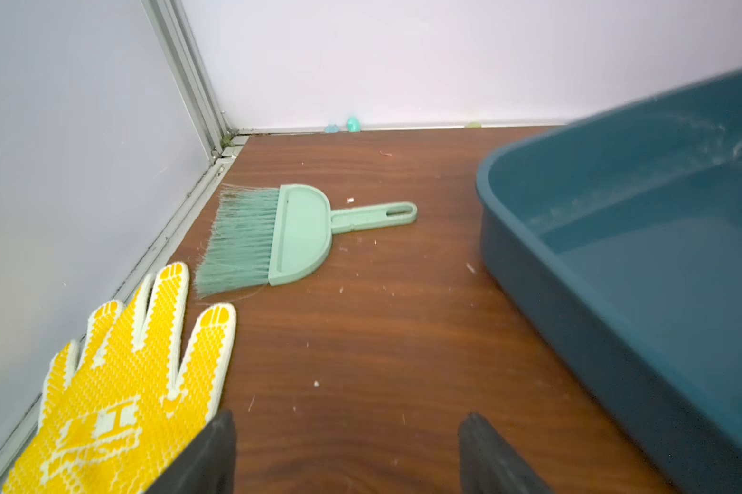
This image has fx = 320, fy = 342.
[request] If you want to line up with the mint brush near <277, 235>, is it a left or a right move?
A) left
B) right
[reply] A
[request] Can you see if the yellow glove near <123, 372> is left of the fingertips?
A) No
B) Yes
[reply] B
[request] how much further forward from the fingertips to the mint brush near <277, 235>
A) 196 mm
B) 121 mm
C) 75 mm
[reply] A
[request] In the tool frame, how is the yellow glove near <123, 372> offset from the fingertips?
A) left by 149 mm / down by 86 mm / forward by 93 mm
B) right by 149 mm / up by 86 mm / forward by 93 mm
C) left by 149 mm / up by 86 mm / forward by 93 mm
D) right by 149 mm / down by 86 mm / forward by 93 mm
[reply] A
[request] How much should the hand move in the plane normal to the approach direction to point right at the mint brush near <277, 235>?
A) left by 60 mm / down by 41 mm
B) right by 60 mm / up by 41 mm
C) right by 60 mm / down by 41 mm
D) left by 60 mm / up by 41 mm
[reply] A
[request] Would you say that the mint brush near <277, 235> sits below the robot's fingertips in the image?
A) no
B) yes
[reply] A
